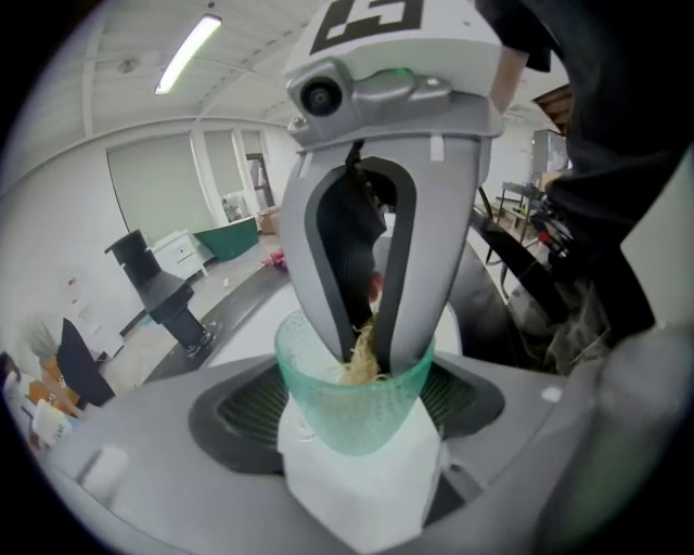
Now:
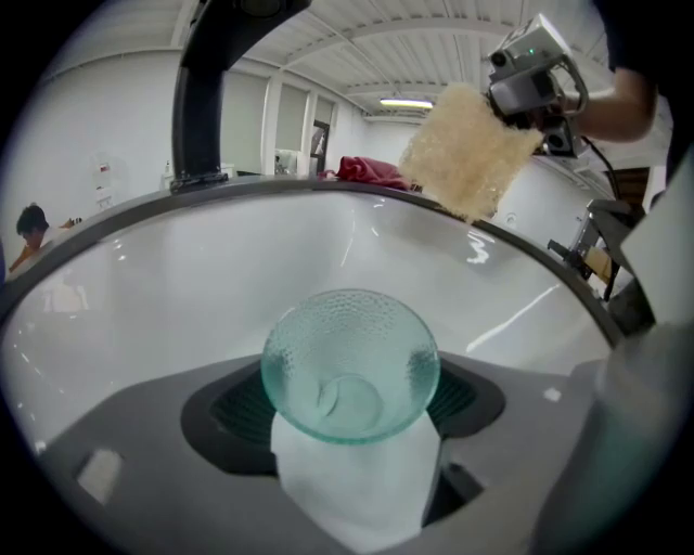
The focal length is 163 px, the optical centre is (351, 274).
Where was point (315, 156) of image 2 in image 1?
[259, 188]
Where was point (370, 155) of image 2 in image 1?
hidden
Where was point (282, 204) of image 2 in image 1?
[248, 332]
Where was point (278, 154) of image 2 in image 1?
[224, 199]
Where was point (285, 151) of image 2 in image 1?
[230, 194]
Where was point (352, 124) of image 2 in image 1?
[282, 143]
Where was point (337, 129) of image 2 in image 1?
[271, 154]
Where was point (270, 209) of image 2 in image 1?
[244, 341]
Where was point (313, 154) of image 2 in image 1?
[257, 186]
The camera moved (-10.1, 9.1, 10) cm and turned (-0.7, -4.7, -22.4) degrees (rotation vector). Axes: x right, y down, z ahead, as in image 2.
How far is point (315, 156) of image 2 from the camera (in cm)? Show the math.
Same point in image 1: (259, 188)
Lens distortion: too large to triangulate
Depth by eye ≈ 368.8 cm
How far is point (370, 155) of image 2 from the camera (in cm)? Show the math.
Same point in image 1: hidden, so can't triangulate
Depth by eye ≈ 427.6 cm
